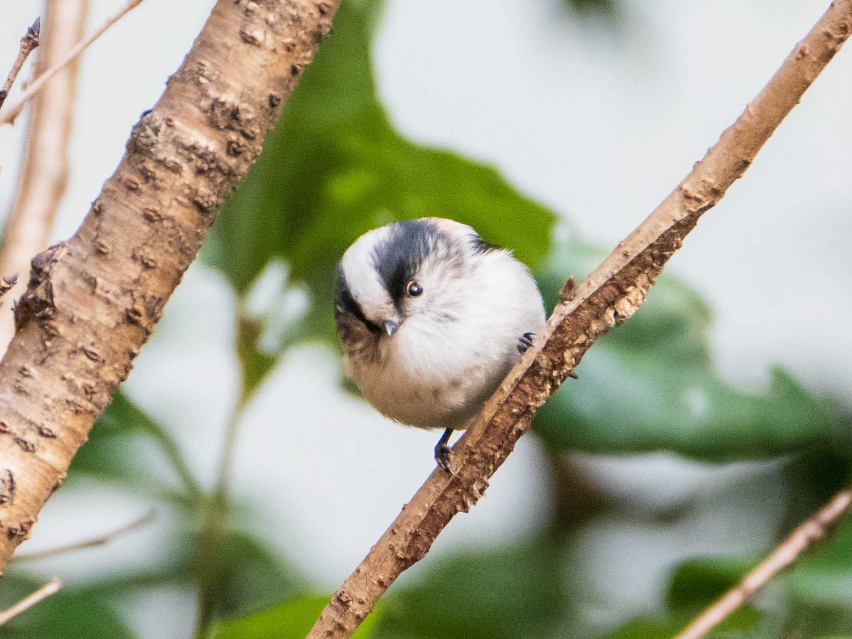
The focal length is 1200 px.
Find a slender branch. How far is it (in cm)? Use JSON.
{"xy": [89, 543], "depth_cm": 28.5}
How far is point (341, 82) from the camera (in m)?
0.408
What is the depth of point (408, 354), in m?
0.337
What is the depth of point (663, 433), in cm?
39.7
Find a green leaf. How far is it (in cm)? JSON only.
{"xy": [671, 386], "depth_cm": 40.9}
